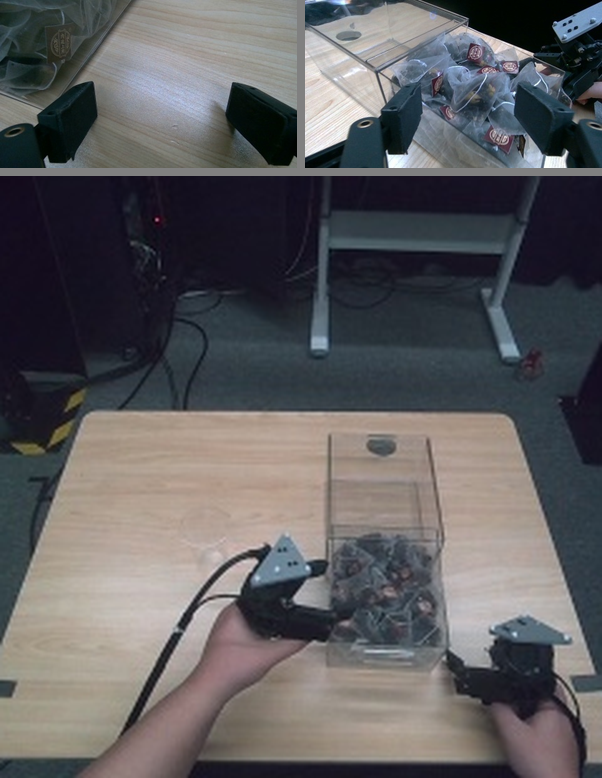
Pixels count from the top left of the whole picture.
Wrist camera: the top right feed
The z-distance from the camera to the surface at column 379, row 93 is 14.8 centimetres.
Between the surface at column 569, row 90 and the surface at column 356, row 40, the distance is 37.1 centimetres.
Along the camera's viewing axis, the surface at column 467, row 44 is 18.7 centimetres out.
